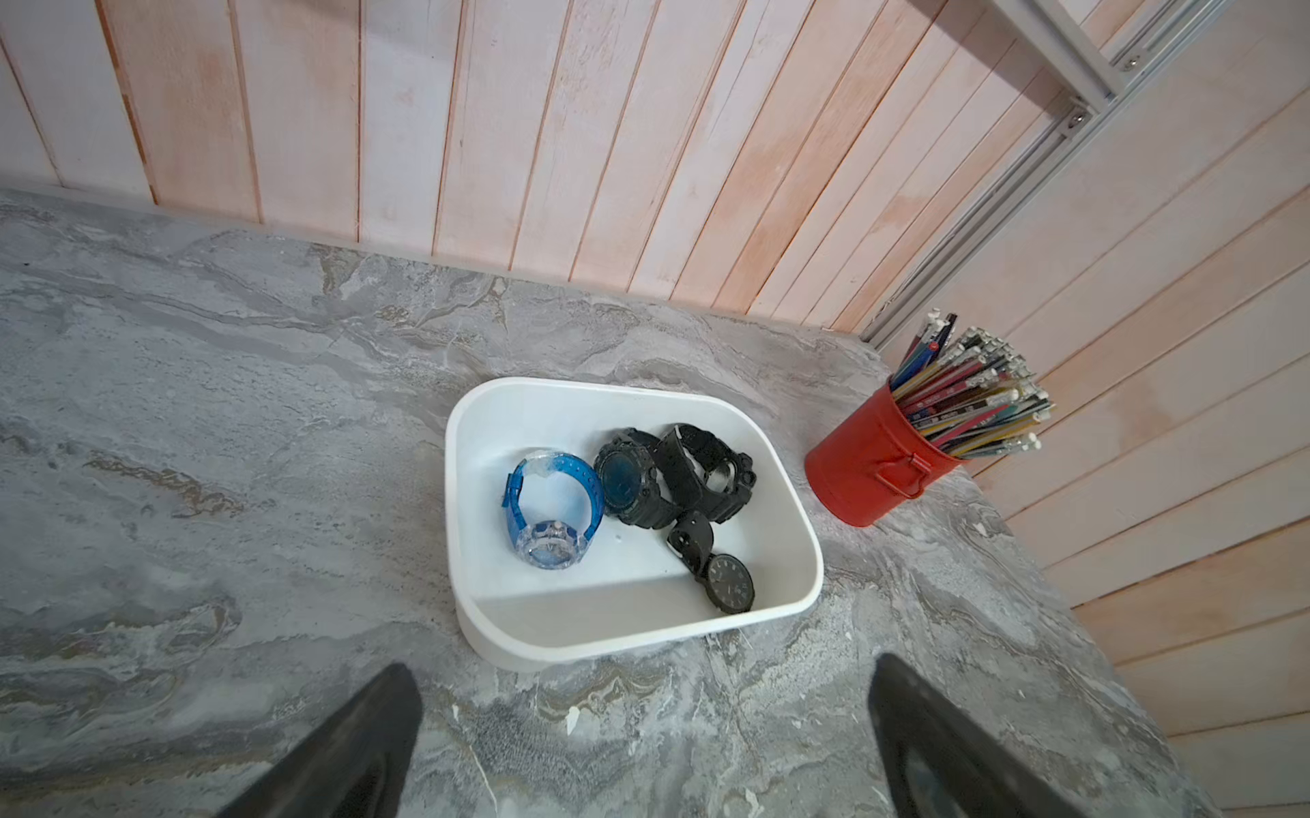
Prompt: Vertical direction only, in the image: which way is the red pencil tin near (870, 467) from the shallow white plastic storage box near (539, 617), up or down?
Response: Up.

Prompt: Measured from the camera, is the shallow white plastic storage box near (539, 617) closer or farther than the red pencil tin near (870, 467)?
Response: Closer.

Prompt: For grasp planning: is the width of the red pencil tin near (870, 467) less than 20 centimetres? (yes/no)
Response: Yes.

Prompt: To bring the red pencil tin near (870, 467) to the shallow white plastic storage box near (539, 617), is the motion to the right or to the left in the image?
Response: Left.

